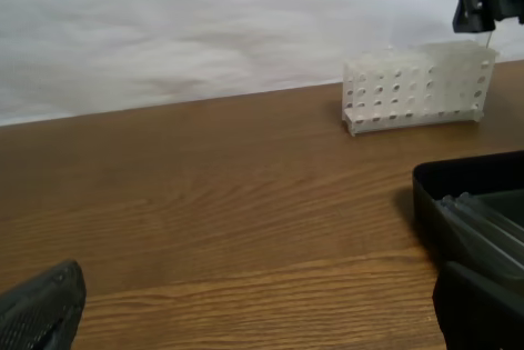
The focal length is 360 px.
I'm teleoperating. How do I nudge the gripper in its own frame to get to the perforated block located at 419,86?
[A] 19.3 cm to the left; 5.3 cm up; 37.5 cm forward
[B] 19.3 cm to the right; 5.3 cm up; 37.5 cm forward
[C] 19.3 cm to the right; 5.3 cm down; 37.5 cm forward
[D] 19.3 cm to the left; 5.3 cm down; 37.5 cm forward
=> C
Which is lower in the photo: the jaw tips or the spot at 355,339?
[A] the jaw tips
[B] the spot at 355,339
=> B
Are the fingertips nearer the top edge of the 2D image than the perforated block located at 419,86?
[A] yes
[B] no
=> B
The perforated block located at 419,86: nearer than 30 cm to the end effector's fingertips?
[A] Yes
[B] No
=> B
